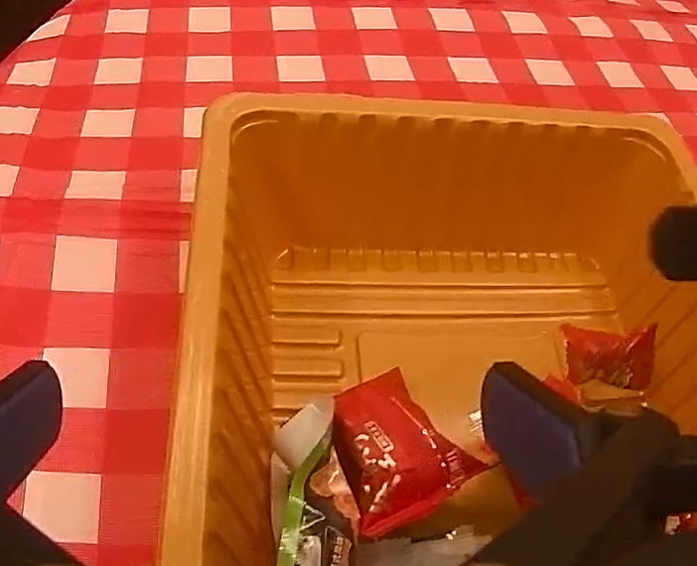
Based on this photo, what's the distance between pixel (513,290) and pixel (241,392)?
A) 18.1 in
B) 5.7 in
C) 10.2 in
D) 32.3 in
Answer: B) 5.7 in
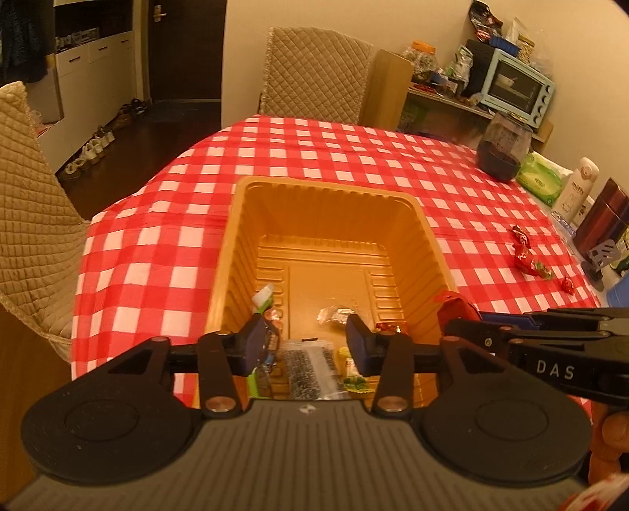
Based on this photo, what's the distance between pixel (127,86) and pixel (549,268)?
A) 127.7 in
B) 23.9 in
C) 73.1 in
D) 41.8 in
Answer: A) 127.7 in
